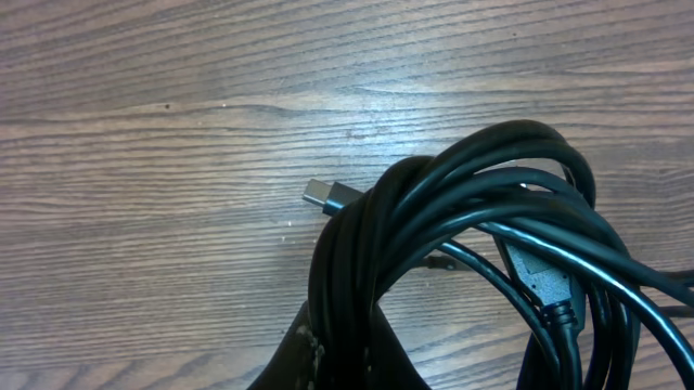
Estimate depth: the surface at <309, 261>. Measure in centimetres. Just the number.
22.9
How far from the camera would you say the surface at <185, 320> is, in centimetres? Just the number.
22.7
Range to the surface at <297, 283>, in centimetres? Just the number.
22.9
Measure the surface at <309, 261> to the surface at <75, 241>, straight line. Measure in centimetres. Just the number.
15.2
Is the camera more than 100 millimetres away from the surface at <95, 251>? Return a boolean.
True
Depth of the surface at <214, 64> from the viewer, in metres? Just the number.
0.229
